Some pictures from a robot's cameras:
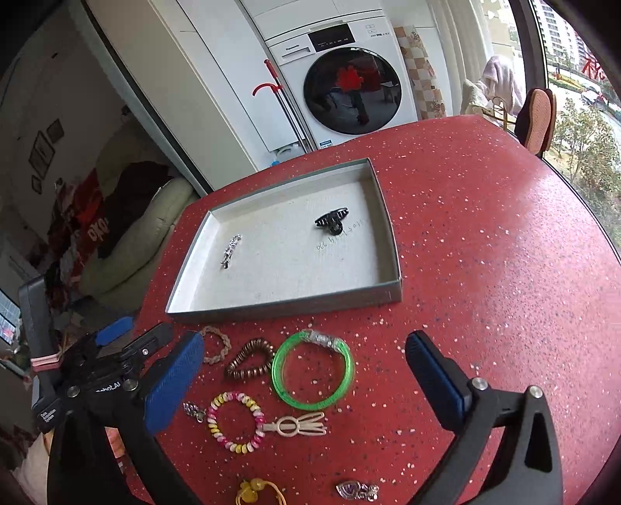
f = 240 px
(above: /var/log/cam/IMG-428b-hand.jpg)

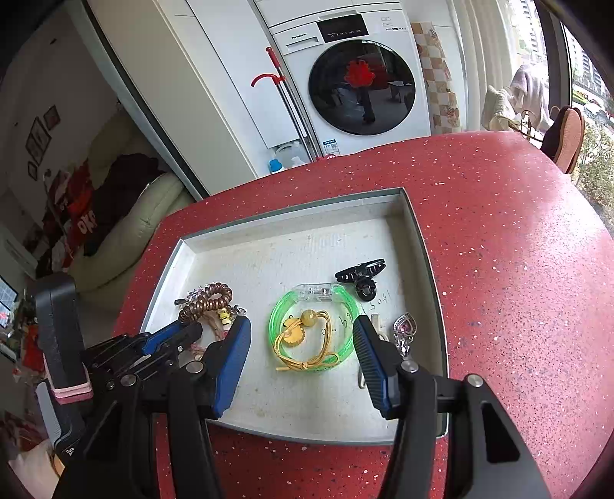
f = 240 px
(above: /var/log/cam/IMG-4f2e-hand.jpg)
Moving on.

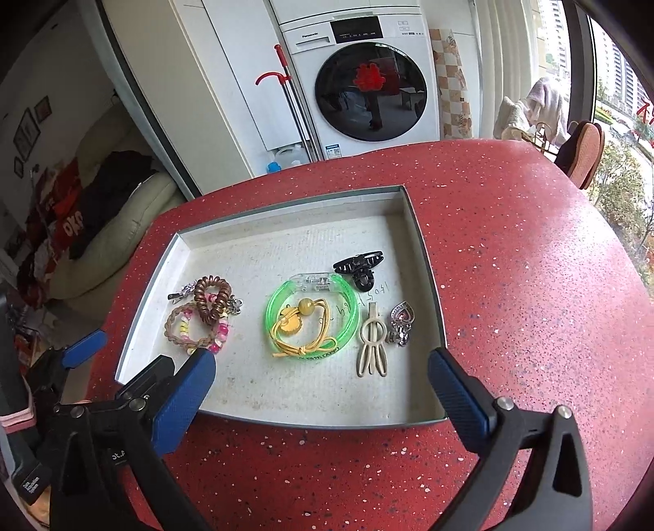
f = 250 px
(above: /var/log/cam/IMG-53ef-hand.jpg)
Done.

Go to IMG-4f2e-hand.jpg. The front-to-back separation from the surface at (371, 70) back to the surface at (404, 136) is 0.239 meters.
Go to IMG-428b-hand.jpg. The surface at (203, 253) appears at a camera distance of 0.374 meters.
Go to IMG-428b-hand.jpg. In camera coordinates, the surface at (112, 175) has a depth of 1.163 meters.
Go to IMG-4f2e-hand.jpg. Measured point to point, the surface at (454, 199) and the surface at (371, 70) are 0.946 meters apart.
